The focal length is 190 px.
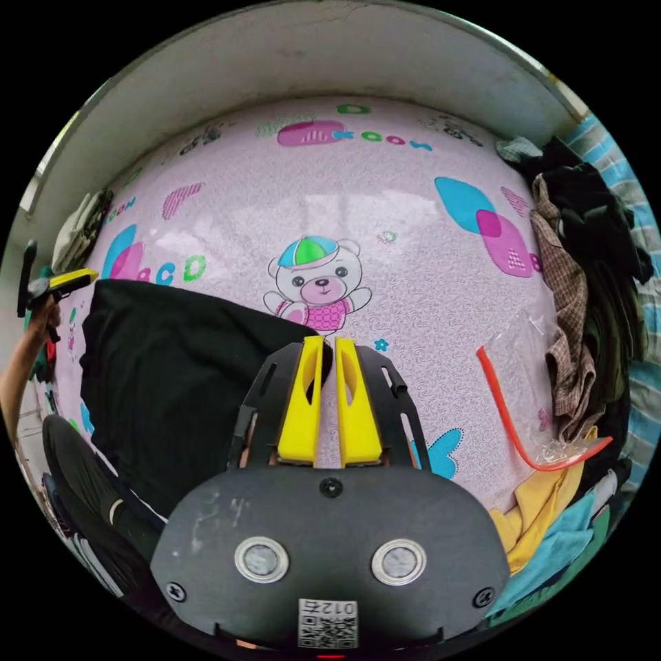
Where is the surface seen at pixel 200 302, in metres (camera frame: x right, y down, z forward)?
(-0.180, -0.047, 0.226)

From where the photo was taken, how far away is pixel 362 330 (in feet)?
0.762

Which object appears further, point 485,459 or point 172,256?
point 172,256

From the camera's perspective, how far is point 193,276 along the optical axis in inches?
9.60

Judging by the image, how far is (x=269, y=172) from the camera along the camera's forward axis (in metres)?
0.265

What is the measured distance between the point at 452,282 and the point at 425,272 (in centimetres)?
4.6

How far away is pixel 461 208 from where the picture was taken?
25.7 cm

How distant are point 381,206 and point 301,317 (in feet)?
0.691

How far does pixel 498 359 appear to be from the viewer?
8.98 inches

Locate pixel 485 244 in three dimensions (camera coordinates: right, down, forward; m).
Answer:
(0.270, -0.163, 0.250)

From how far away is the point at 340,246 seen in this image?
0.803 ft

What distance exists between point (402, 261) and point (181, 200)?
1.461ft

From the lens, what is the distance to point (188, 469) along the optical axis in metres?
0.202

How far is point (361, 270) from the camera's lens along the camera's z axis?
0.241 meters

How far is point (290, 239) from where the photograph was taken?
0.810 feet

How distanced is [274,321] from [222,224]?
0.201m

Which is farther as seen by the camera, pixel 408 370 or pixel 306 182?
pixel 306 182

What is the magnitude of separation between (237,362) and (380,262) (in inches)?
8.78

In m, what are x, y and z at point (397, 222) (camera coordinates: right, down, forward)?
(0.099, -0.171, 0.250)

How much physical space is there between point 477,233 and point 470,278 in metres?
0.104
